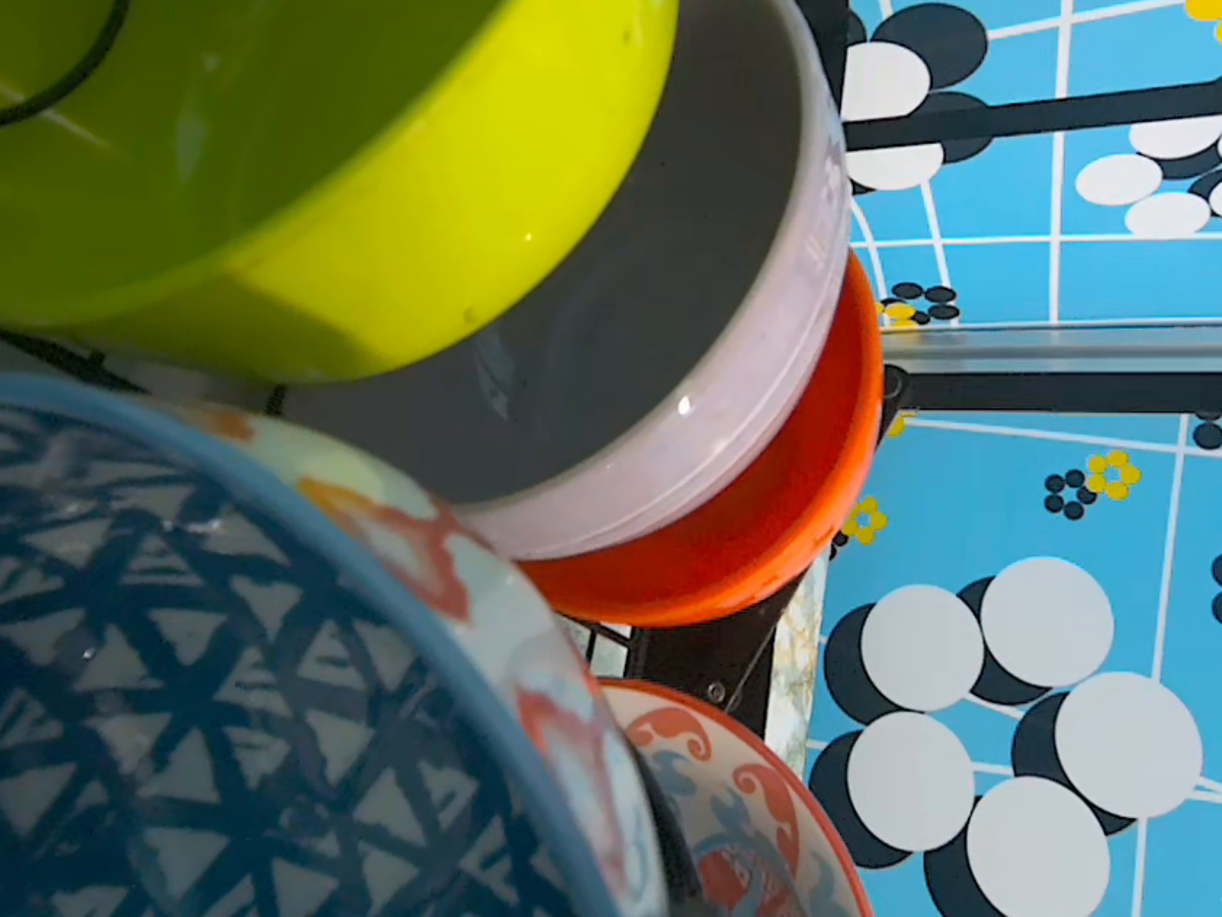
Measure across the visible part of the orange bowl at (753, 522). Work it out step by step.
Actual size ≈ 8.2 cm
Edge pixels: (603, 622), (882, 366)
Apparent size = sqrt((882 - 603)^2 + (622 - 366)^2) = 379 px
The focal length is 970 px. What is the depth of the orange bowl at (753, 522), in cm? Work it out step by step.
Distance = focal length * actual size / apparent size = 970 * 8.2 / 379 = 21.0 cm
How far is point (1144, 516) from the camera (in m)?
0.603
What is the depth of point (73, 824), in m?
0.133
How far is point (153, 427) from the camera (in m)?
0.079
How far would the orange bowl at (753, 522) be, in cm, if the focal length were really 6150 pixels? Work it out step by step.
Distance = focal length * actual size / apparent size = 6150 * 8.2 / 379 = 133.1 cm
